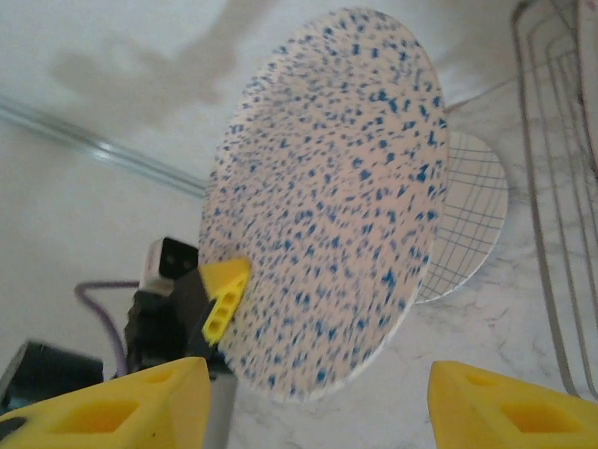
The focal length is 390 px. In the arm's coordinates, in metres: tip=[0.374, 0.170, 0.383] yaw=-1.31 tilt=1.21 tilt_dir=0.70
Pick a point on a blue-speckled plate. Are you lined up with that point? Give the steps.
Blue-speckled plate: pixel (327, 188)
Going straight down, the gripper lands: right of the image
Gap right in the image ≈ -0.065 m
Gap up in the image ≈ 0.131 m
Image right, in the arm's axes = (cos(yaw), sin(yaw)) = (cos(-1.31), sin(-1.31)) = (0.258, -0.966)
Image up, in the arm's axes = (-sin(yaw), cos(yaw)) = (0.966, 0.258)
Move = gap right * image right + gap up * image up = -0.065 * (0.258, -0.966) + 0.131 * (0.966, 0.258) = (0.110, 0.097) m
New position = tip + move = (0.374, 0.170) + (0.110, 0.097) = (0.484, 0.267) m
Distance to move = sqrt(0.110^2 + 0.097^2) = 0.147 m
Lined up (within 0.02 m)? 0.147 >= 0.02, so no
